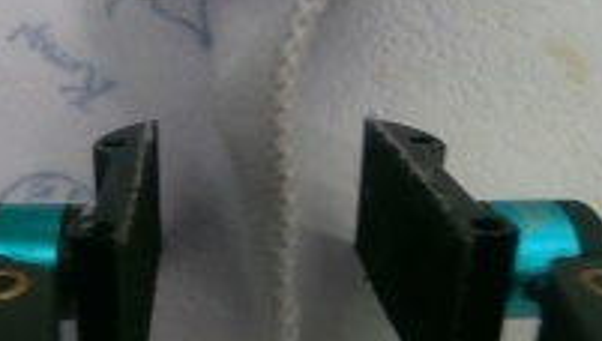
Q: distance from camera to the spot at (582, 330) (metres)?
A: ~0.066 metres
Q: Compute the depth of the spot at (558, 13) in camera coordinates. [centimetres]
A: ~14.4 centimetres
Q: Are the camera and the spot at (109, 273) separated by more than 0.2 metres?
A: No
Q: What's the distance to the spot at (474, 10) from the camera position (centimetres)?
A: ~14.2 centimetres
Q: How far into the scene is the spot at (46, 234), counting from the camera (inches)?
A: ~2.9 inches
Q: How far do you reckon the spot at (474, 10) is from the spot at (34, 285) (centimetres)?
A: ~11.0 centimetres
